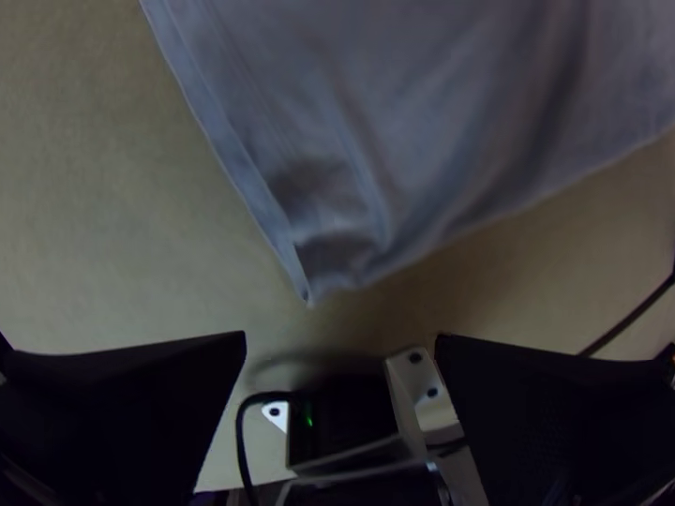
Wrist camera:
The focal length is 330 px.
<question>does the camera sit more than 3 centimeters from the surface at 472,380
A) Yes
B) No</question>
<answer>A</answer>
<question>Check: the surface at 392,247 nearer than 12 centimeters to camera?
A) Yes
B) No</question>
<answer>B</answer>
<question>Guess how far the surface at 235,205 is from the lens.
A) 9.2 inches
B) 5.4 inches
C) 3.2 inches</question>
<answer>B</answer>
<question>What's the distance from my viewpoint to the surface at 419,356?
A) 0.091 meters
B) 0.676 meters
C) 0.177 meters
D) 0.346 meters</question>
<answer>C</answer>
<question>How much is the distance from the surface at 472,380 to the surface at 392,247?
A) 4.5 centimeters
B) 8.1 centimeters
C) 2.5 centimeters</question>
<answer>B</answer>
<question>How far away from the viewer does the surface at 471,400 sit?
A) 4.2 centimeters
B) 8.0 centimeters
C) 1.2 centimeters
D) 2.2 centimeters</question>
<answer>B</answer>
